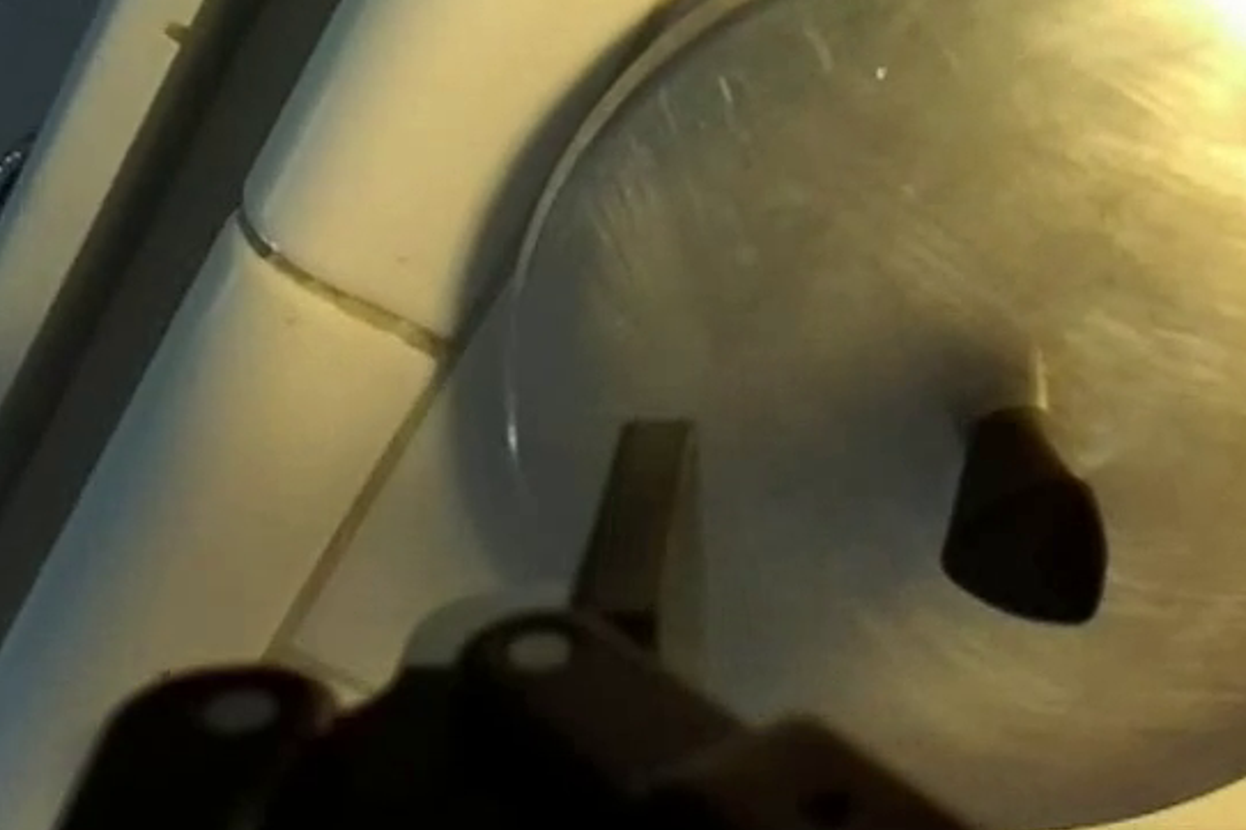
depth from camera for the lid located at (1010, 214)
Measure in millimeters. 240 mm
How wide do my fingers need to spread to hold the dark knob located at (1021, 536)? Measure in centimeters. 2.0 cm
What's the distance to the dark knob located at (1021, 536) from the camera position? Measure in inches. 8.7 in
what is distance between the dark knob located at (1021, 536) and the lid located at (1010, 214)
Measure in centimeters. 4.7 cm
